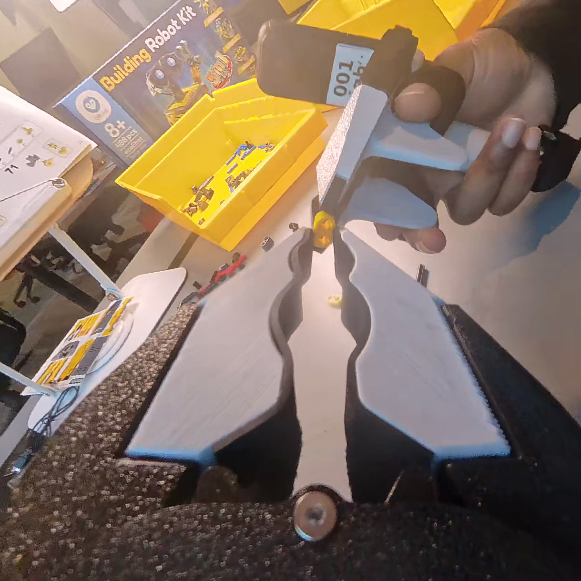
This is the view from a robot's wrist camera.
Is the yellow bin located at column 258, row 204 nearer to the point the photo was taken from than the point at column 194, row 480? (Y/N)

N

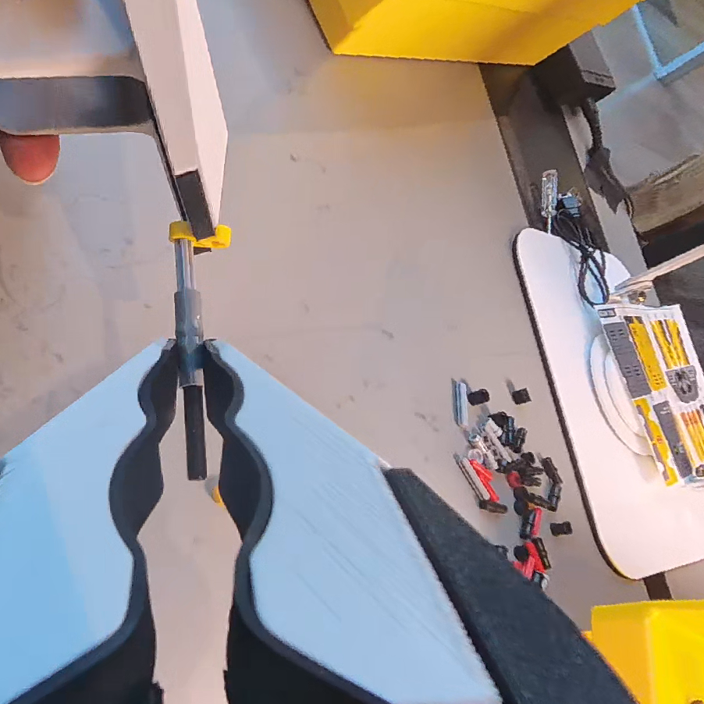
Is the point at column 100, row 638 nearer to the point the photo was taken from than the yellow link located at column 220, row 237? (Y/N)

Y

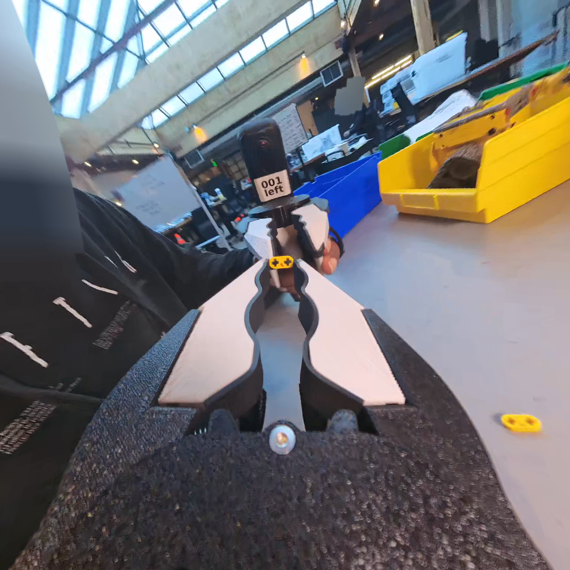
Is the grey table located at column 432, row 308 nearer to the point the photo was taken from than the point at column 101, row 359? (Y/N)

N

